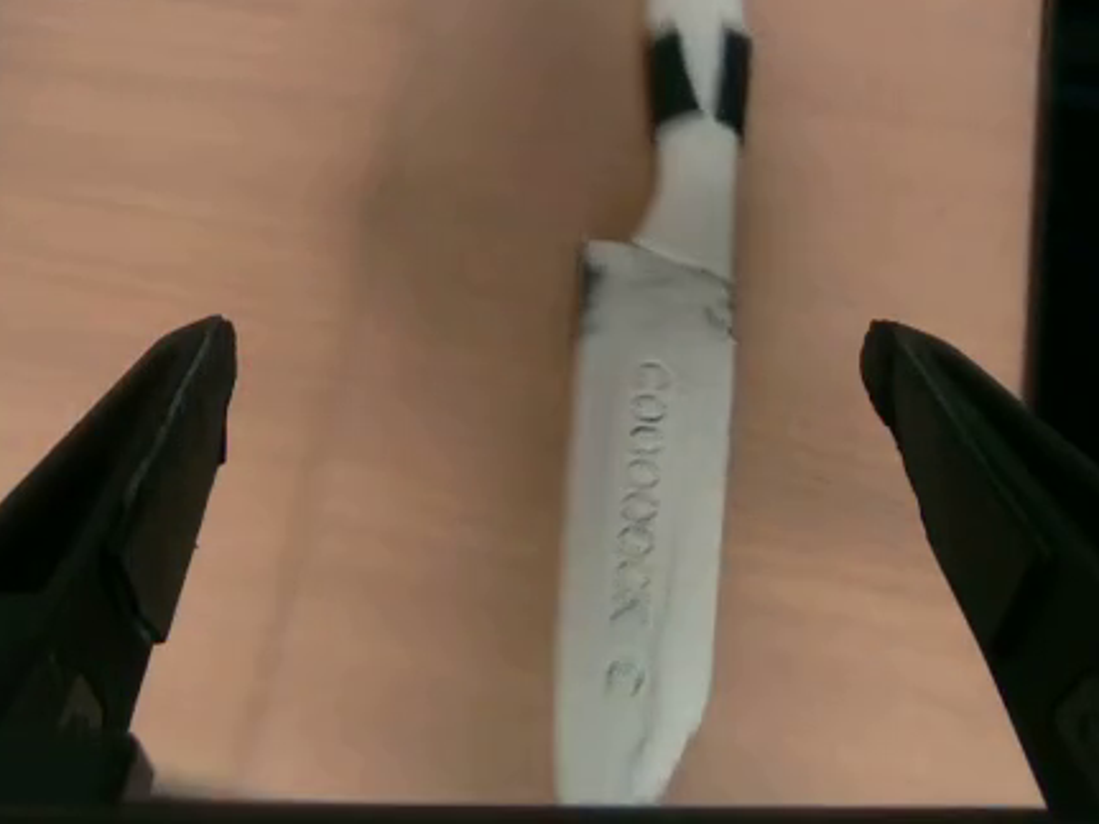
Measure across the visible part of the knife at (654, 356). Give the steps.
Real size ~ 4.6 cm
Edge pixels: (580, 351), (733, 362)
Size in the image = sqrt((733 - 580)**2 + (362 - 351)**2) = 153 px
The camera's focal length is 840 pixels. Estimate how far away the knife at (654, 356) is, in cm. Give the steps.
Depth = focal length * real size / size in the image = 840 * 4.6 / 153 = 25.3 cm
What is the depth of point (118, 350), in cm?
27.6
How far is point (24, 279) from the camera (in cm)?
28.4
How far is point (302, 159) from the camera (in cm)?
29.5
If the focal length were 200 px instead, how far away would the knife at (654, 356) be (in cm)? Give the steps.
Depth = focal length * real size / size in the image = 200 * 4.6 / 153 = 6.0 cm
